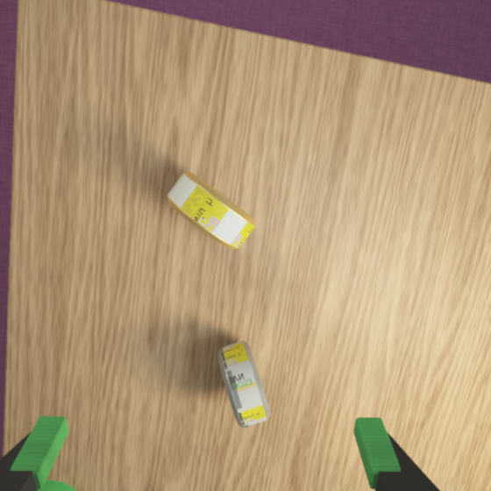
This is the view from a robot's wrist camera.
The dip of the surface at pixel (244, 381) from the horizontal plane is 34 deg.
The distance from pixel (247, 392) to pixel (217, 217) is 17.6 cm.
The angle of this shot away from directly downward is 16 deg.
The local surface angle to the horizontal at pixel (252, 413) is 13 deg.
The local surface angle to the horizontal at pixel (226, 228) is 19 deg.
